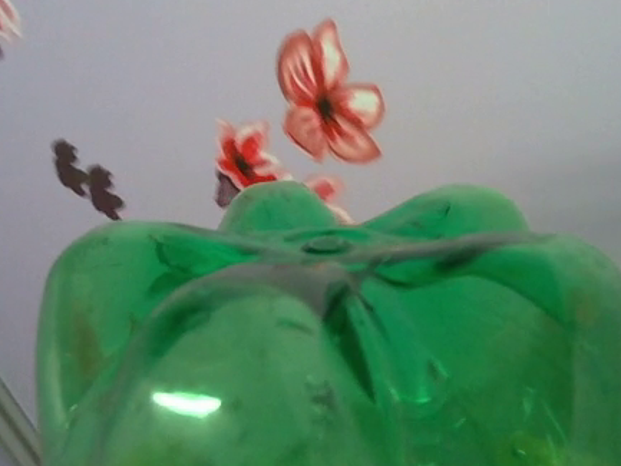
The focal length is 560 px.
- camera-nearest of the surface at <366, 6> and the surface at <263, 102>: The surface at <366, 6>.
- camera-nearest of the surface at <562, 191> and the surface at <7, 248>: The surface at <562, 191>.
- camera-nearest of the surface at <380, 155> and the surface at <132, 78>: The surface at <380, 155>.
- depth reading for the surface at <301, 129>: 0.291 m.
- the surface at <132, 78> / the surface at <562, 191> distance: 0.242 m.
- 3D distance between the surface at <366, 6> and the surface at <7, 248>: 0.391 m.
